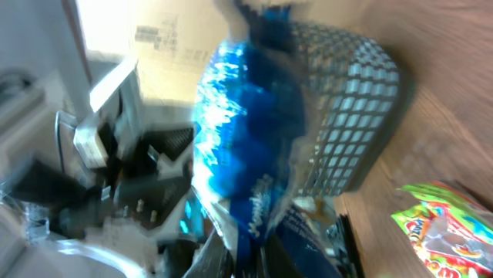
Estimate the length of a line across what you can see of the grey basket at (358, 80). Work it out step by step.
Physical size ~ 33.1 cm
Opposite edges: (352, 33), (356, 187)
Size in pixels = sqrt((356 - 352)**2 + (187 - 33)**2) = 154 px
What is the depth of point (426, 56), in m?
0.439
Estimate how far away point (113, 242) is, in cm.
42.6
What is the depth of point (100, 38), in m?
0.836
